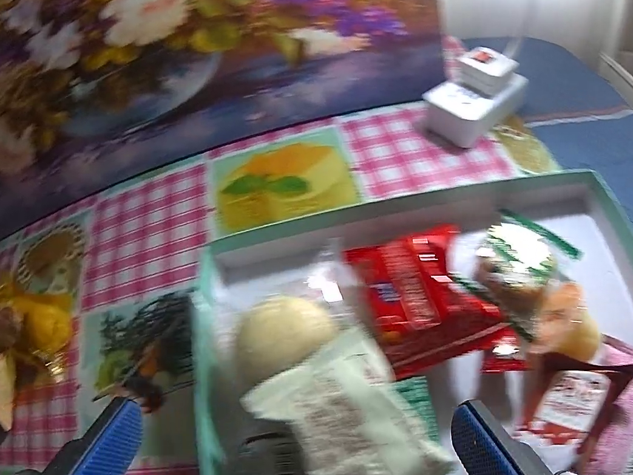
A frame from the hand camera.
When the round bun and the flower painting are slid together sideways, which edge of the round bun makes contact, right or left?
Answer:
Left.
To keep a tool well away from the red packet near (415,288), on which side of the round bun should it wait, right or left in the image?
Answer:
Left.
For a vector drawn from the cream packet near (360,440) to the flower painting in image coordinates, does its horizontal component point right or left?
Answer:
Left.
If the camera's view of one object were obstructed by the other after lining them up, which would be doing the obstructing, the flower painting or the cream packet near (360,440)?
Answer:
The cream packet.
